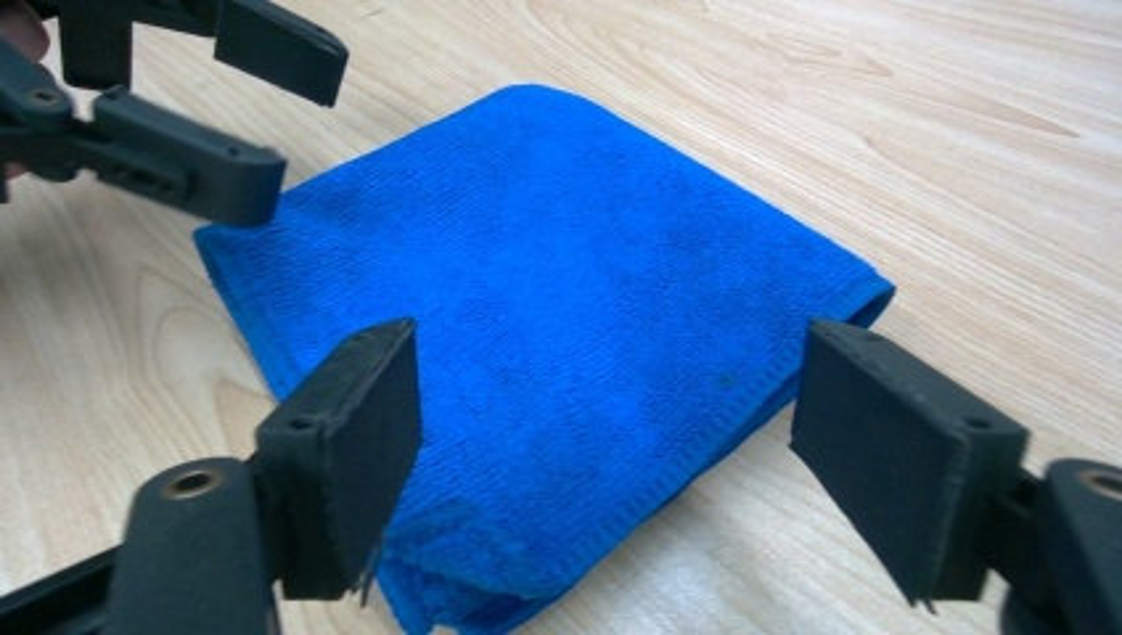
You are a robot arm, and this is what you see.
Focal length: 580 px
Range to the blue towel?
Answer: 15.9 centimeters.
